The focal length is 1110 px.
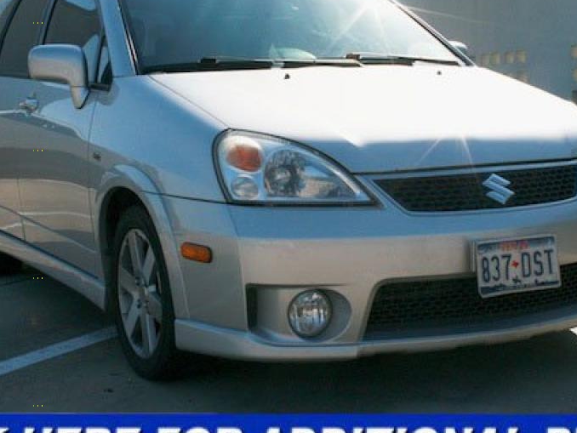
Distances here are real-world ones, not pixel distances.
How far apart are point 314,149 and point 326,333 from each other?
606 mm

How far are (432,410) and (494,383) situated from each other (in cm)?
37

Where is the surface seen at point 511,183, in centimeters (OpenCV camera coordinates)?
(76, -11, 377)

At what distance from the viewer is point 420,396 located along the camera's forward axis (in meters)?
3.92

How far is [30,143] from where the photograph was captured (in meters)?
5.23

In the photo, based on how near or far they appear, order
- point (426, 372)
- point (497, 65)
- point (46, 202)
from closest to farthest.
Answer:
point (426, 372) → point (46, 202) → point (497, 65)

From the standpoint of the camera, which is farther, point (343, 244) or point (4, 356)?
point (4, 356)

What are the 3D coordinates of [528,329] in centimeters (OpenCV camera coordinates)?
(81, 38, 375)

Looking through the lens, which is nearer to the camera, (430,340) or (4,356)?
(430,340)

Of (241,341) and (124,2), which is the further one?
(124,2)

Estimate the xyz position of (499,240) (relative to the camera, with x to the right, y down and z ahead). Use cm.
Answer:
(69, 8, 363)

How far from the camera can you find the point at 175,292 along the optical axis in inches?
151

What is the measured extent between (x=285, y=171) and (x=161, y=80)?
2.80 feet

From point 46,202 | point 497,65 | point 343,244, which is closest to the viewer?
point 343,244

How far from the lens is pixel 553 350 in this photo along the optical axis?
14.5 feet

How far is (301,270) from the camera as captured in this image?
3523 mm

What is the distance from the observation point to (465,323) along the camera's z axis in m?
3.71

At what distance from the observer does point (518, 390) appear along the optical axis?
156 inches

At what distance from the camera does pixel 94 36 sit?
482 centimetres

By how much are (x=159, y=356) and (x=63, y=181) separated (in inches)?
45.2

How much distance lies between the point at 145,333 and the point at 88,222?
64 centimetres

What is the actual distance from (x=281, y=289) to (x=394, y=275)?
366 mm

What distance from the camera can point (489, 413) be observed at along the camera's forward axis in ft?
12.2
